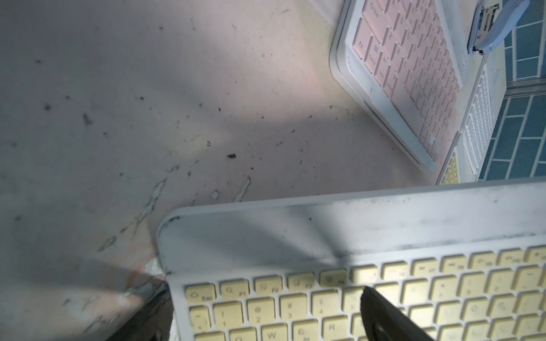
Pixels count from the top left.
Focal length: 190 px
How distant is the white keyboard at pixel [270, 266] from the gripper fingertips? ~11 millimeters.
